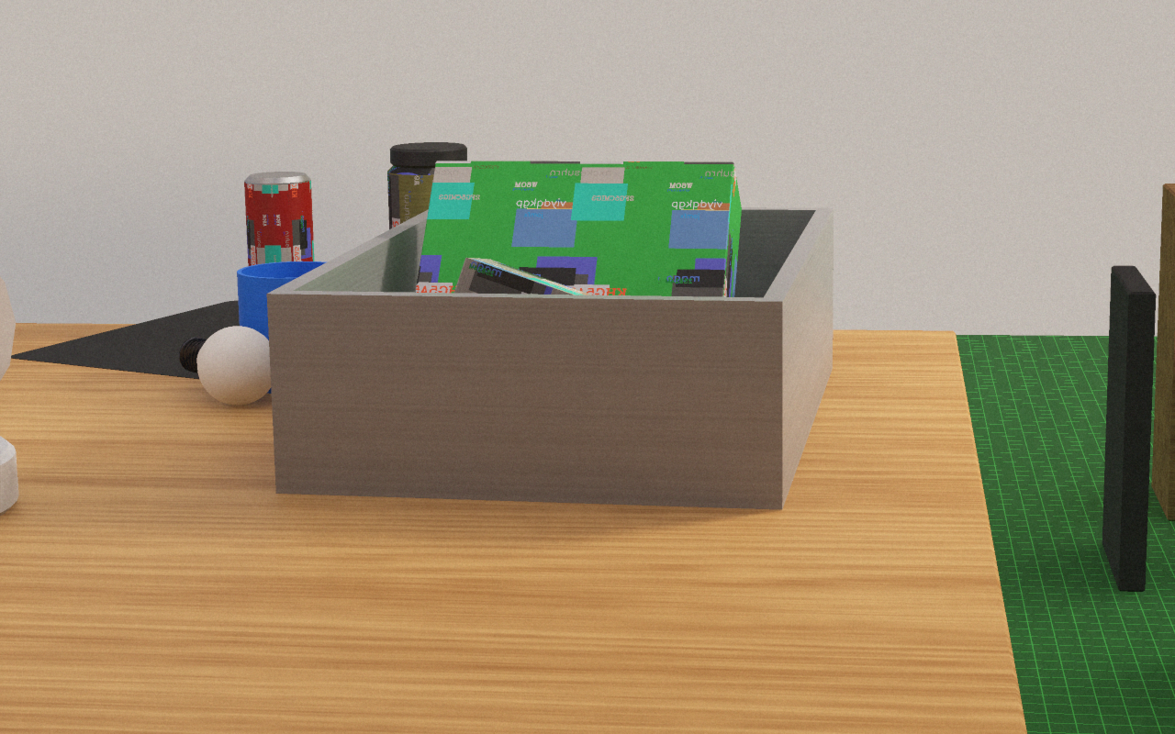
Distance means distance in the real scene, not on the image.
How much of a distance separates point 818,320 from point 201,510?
0.451m

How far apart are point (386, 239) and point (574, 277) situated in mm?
137

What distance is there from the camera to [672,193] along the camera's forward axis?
1.452 meters

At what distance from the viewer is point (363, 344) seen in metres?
1.259

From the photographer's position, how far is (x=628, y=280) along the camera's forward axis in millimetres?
1426

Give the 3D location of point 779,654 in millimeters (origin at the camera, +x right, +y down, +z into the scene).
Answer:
(88, 131, 993)

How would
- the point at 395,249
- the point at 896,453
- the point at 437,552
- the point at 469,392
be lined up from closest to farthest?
the point at 437,552, the point at 469,392, the point at 896,453, the point at 395,249

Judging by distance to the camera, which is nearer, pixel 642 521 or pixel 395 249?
pixel 642 521

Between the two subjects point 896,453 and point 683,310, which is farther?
point 896,453

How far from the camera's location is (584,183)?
1.466m

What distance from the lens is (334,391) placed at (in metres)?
1.268

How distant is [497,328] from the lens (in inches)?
48.92

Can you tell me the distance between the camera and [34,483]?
1321mm

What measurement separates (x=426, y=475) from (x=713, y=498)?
169 millimetres

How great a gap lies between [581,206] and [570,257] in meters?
0.039

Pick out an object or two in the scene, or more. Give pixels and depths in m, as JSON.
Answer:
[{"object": "bulb", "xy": [230, 364], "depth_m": 1.498}]

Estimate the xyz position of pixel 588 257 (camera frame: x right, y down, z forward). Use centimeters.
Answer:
(0.1, -7.3, 143.9)

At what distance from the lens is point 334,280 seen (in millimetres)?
1354
